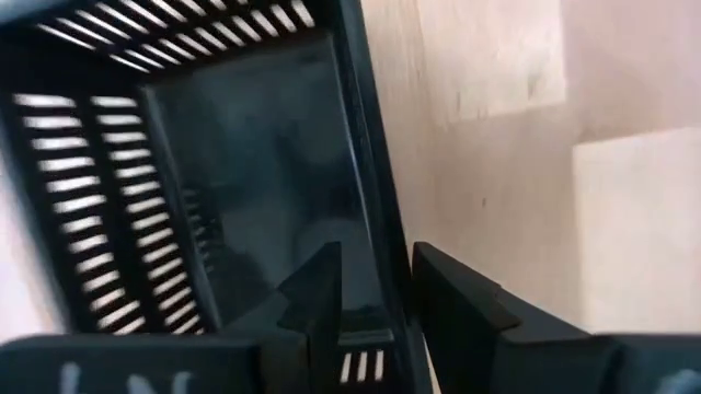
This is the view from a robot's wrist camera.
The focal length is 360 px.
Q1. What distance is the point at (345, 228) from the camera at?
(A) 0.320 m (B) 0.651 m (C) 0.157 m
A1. C

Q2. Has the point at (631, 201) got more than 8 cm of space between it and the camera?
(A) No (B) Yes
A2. B

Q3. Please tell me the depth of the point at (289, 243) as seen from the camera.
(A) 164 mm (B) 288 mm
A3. A

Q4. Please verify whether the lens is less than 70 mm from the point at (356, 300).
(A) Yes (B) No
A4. B

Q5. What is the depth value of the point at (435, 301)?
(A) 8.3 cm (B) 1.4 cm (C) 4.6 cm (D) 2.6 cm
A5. A

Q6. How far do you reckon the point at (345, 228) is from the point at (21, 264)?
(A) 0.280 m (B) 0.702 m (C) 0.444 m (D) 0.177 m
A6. D

